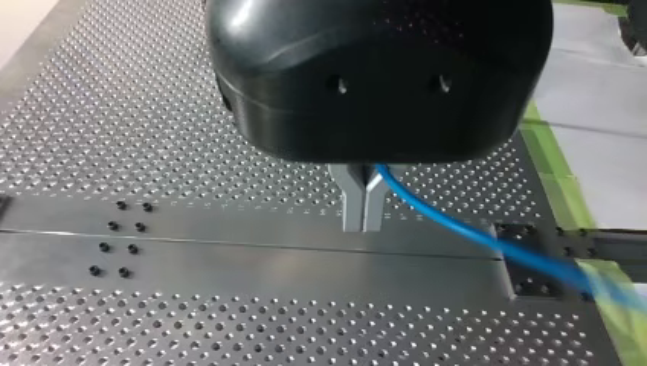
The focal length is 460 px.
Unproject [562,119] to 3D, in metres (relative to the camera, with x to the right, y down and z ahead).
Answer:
(0.366, -0.122, 0.731)

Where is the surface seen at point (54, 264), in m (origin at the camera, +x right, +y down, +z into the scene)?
(-0.288, 0.070, 0.488)

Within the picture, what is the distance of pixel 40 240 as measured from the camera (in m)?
0.507

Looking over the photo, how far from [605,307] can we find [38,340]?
57.4 cm

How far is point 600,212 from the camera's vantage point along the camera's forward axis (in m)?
0.603

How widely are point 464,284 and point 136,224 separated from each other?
0.373 meters

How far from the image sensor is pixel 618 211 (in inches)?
23.90

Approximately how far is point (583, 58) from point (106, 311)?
90.0 centimetres

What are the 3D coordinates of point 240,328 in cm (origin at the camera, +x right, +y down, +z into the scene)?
(-8.8, 13.0, 46.1)

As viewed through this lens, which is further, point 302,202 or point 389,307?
point 302,202

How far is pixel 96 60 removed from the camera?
2.413 ft

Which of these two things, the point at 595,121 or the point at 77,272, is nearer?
the point at 77,272

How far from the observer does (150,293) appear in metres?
0.476

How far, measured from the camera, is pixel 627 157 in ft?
2.239

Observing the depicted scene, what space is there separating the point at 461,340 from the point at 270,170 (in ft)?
1.013

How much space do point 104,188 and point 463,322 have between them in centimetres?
44.1

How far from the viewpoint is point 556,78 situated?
2.673 ft

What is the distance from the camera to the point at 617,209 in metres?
0.608

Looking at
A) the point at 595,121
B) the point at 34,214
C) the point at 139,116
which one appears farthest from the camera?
the point at 595,121

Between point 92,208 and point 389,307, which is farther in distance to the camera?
point 92,208

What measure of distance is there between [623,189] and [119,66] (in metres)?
0.761

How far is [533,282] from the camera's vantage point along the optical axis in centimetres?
51.5

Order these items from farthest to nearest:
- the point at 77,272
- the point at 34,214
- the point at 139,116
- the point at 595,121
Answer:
the point at 595,121 → the point at 139,116 → the point at 34,214 → the point at 77,272
